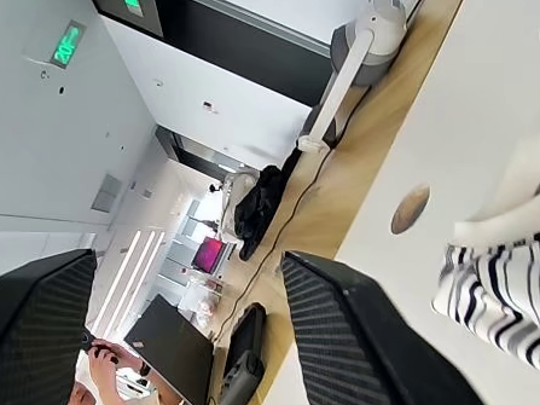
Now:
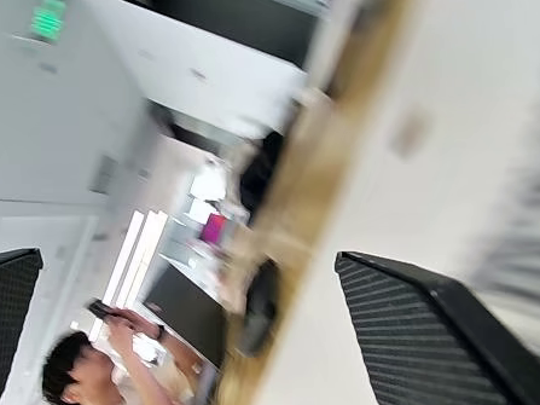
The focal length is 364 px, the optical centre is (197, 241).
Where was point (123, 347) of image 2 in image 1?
[104, 382]
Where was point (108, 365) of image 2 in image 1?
[87, 400]
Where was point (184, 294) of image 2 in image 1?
[169, 328]
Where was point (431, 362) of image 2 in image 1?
on the gripper
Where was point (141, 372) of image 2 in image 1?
out of view
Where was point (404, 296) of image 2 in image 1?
on the gripper
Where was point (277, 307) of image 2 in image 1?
[262, 360]
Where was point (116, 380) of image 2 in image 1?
out of view
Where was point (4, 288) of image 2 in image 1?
on the gripper
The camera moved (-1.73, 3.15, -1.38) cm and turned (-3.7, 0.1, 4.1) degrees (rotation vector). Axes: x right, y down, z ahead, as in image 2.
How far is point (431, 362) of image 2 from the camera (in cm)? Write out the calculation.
Same point in image 1: it moves with the camera, so can't triangulate
Depth by eye ~ 6.2 cm
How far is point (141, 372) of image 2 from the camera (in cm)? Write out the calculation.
Same point in image 1: out of view, so can't triangulate
Depth by eye ~ 99.4 cm
